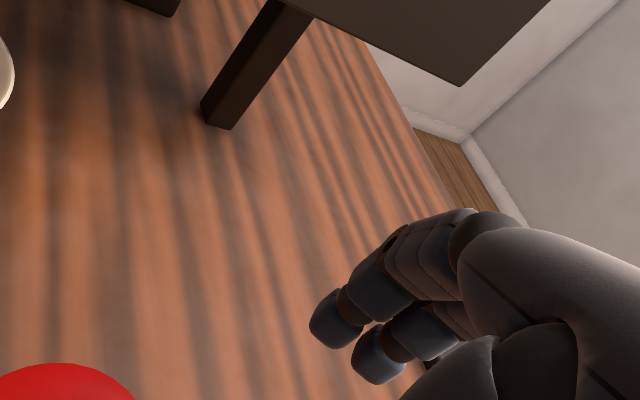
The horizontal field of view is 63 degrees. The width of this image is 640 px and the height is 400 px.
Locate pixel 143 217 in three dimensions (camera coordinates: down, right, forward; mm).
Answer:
(13, -128, 379)

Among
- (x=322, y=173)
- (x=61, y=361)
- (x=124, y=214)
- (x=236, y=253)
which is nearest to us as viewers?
(x=61, y=361)

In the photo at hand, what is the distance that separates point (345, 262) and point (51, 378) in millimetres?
323

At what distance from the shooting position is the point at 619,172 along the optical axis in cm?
246.7

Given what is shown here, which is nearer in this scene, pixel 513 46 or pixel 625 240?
pixel 625 240

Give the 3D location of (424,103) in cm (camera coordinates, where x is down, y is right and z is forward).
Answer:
(-50.8, 55.0, 275.2)

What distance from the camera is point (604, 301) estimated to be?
0.07m

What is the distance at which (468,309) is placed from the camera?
97 millimetres

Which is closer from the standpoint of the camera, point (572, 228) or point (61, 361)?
point (61, 361)

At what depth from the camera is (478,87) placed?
278.6 cm

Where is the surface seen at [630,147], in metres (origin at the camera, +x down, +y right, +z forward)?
(-0.246, 1.454, 2.447)

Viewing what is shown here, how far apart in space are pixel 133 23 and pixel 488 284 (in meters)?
0.52

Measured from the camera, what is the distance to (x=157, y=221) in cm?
38.4

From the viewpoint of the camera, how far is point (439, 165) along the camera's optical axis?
2769mm

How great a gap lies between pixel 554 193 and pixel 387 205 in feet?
7.77

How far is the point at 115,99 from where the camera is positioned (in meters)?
0.44

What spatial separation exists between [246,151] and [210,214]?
0.335 feet

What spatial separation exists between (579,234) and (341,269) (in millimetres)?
2434

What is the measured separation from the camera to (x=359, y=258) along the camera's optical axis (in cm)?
50.9

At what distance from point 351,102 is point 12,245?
1.633ft

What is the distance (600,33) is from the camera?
2.62 metres

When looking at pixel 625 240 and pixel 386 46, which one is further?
pixel 625 240

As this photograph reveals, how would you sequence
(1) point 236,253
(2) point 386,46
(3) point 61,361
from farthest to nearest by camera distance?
(1) point 236,253, (2) point 386,46, (3) point 61,361
